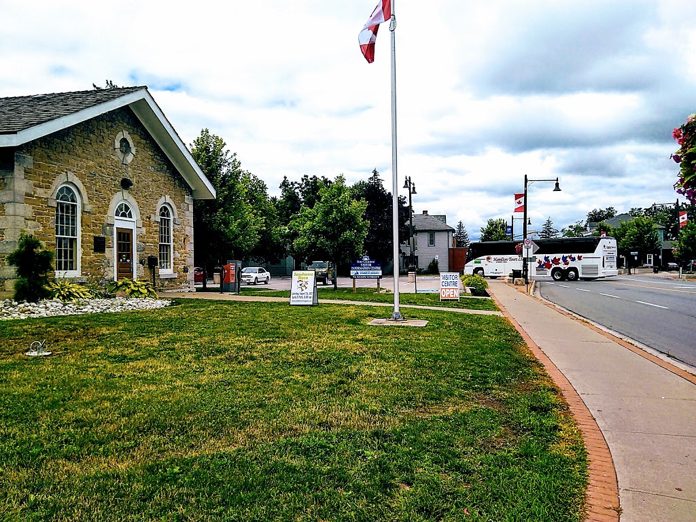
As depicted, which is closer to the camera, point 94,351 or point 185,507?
point 185,507

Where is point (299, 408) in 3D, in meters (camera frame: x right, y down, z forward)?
(-0.50, 1.52, 5.43)

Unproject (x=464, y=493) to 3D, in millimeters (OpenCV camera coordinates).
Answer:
(787, 1572, 3570)

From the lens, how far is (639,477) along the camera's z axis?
158 inches

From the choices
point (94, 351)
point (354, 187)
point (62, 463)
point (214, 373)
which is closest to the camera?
point (62, 463)

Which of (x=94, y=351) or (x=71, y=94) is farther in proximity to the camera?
(x=71, y=94)

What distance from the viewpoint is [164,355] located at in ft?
26.9

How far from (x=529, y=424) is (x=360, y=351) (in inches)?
153

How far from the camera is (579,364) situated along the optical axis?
838 centimetres

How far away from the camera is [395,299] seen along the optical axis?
13.2 m

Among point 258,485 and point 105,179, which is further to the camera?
point 105,179

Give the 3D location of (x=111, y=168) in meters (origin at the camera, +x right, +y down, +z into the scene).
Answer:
(-7.75, -3.03, 17.30)

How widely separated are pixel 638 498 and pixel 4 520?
162 inches

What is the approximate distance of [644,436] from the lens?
495 cm

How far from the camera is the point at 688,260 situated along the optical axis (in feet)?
230

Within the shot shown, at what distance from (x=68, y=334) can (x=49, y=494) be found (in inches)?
280

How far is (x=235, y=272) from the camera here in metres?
23.5

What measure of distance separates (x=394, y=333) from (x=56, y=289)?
30.2 ft

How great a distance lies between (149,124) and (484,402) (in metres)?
17.5

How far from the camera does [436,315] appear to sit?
570 inches

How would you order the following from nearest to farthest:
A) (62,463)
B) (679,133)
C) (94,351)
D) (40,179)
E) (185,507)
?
(185,507)
(62,463)
(679,133)
(94,351)
(40,179)

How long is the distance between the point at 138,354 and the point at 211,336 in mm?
1881

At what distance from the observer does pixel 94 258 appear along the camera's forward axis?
53.7 feet
